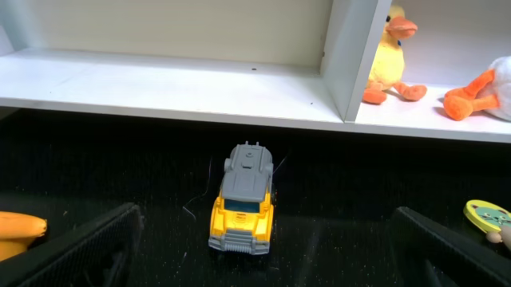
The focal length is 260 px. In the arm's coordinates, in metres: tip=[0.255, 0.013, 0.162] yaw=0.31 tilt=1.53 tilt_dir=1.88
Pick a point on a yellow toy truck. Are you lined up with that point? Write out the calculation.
Yellow toy truck: at (242, 214)
Going straight down, the gripper lands: below the picture
Offset right in the picture ≈ -0.007 m
Offset up in the picture ≈ 0.106 m
Picture right, in the arm's axes = (cos(yaw), sin(yaw)) = (cos(0.31), sin(0.31)) = (0.952, 0.305)
Picture up, in the arm's axes = (-sin(yaw), cos(yaw)) = (-0.305, 0.952)
Move = offset right · picture right + offset up · picture up = -0.007 · (0.952, 0.305) + 0.106 · (-0.305, 0.952) = (-0.039, 0.099) m
New position = tip + move = (0.255, 0.013) + (-0.039, 0.099) = (0.216, 0.112) m
Distance to move = √((-0.039)² + 0.099²) = 0.106 m
Lined up (within 0.02 m)? 0.106 ≥ 0.02, so no
